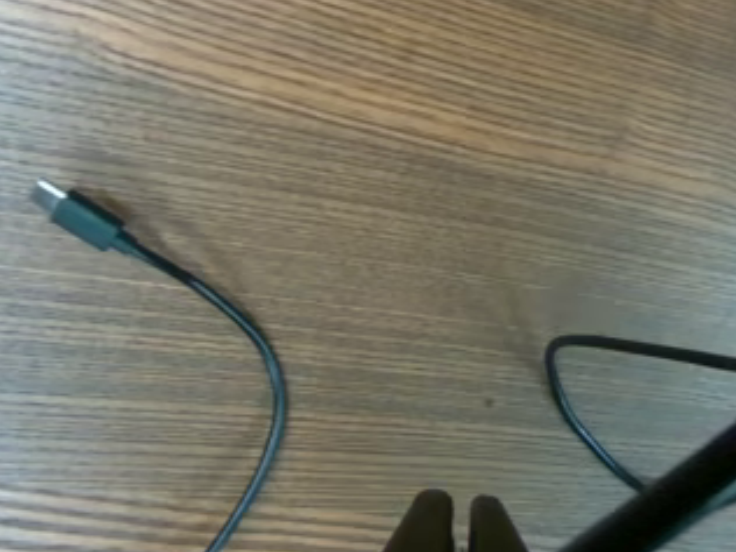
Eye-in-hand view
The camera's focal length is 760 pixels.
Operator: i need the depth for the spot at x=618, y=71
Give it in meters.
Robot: 0.239
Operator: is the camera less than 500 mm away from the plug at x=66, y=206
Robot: yes
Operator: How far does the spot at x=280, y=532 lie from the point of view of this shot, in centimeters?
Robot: 24.6
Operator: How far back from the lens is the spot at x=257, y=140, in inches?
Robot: 8.8
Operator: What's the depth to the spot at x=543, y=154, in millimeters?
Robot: 240
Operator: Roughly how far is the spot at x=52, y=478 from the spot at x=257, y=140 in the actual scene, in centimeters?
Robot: 11.4
